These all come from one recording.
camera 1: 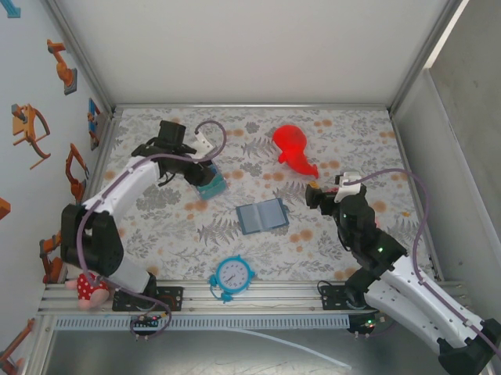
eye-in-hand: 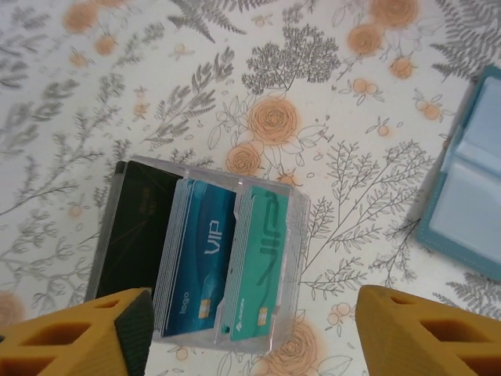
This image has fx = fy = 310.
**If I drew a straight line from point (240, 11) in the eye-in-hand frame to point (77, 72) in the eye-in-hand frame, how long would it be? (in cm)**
15.2 cm.

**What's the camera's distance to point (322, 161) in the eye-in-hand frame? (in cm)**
24.4 cm.

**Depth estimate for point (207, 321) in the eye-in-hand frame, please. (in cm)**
18.9 cm.

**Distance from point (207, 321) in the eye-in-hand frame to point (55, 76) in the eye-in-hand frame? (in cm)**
24.1 cm.

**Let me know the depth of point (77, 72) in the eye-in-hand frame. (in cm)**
26.5 cm.

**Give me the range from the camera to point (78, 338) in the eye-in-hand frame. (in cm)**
6.3 cm.

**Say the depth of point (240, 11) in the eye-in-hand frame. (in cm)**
27.0 cm.

